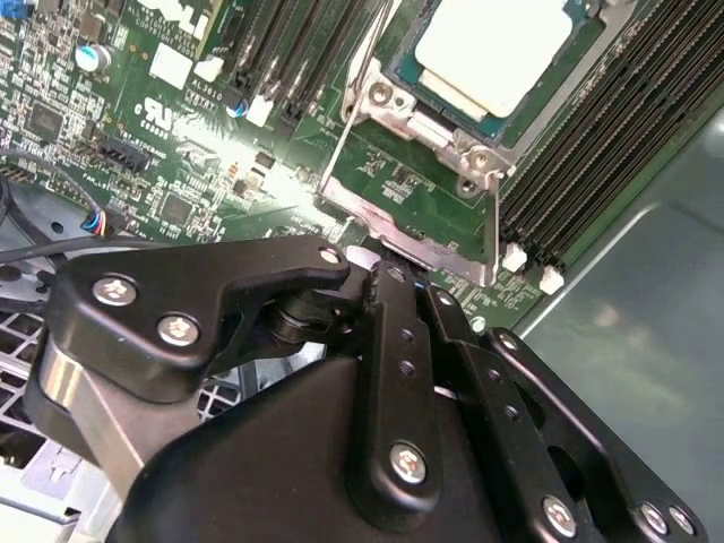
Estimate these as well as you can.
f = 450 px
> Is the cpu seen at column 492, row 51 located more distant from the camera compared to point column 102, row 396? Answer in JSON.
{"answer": true}
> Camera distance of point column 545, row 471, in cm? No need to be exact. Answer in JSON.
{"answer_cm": 7}
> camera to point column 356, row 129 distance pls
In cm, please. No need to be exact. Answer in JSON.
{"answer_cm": 18}
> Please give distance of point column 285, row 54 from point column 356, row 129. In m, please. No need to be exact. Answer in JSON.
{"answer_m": 0.04}
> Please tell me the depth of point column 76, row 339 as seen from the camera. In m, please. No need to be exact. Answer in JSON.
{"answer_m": 0.07}
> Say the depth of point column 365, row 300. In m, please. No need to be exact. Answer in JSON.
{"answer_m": 0.12}
